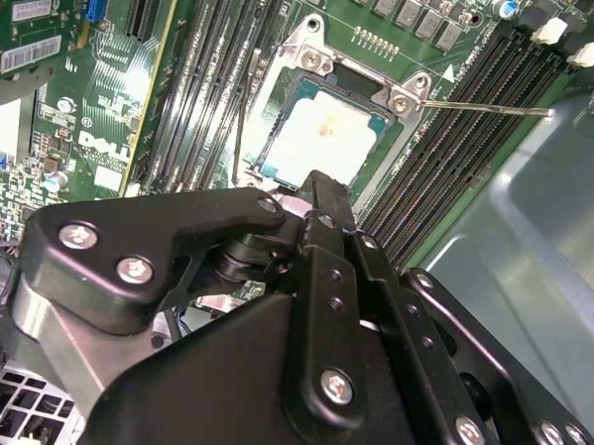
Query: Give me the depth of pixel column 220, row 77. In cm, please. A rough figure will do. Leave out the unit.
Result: 18
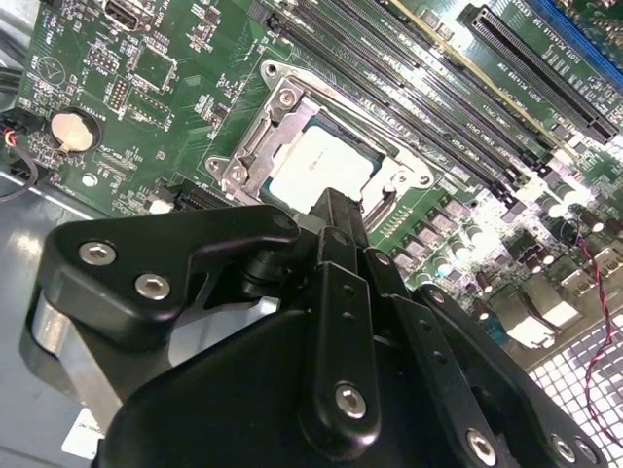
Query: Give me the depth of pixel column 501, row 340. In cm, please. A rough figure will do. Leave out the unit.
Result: 25
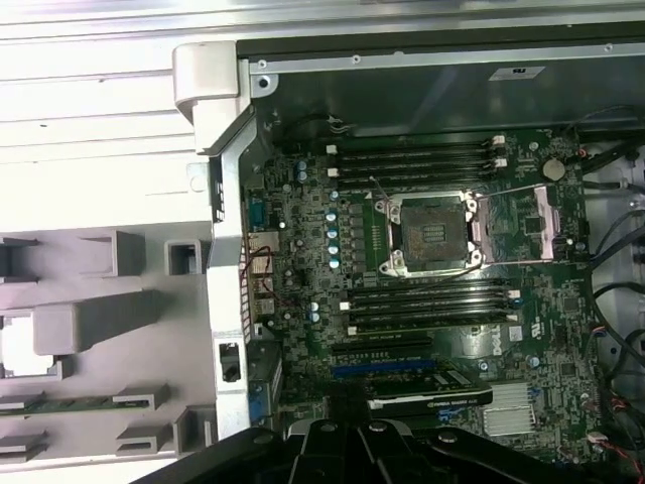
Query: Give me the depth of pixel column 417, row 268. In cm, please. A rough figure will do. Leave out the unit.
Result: 36
